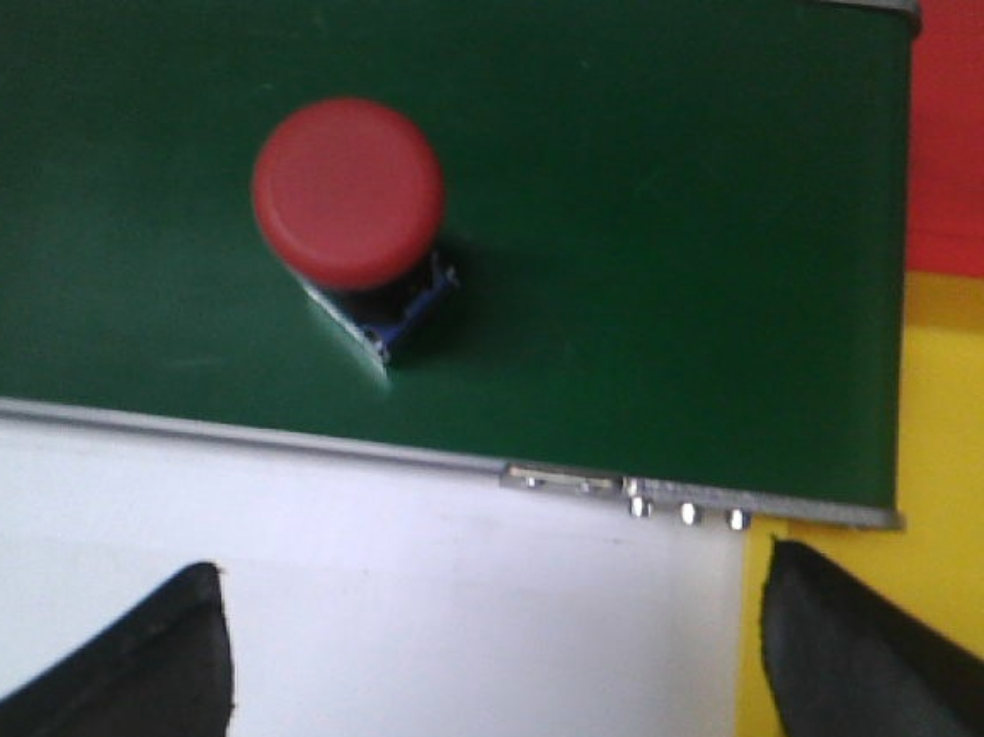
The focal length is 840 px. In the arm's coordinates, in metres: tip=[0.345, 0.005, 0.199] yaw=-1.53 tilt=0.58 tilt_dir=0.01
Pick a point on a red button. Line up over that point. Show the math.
Red button: at (348, 186)
Going straight down, the gripper lands at: (495, 592)
Error right in the image ≈ -0.030 m
Error up in the image ≈ 0.082 m
Image right, in the arm's axes = (cos(yaw), sin(yaw)) = (cos(-1.53), sin(-1.53)) = (0.041, -0.999)
Image up, in the arm's axes = (-sin(yaw), cos(yaw)) = (0.999, 0.041)
Move = error right * image right + error up * image up = -0.030 * (0.041, -0.999) + 0.082 * (0.999, 0.041) = (0.081, 0.033) m
Goal = tip + move = (0.345, 0.005) + (0.081, 0.033) = (0.426, 0.038) m
Distance to move = sqrt(0.081^2 + 0.033^2) = 0.087 m
Lined up before the move (within 0.02 m)? 0.087 >= 0.02, so no
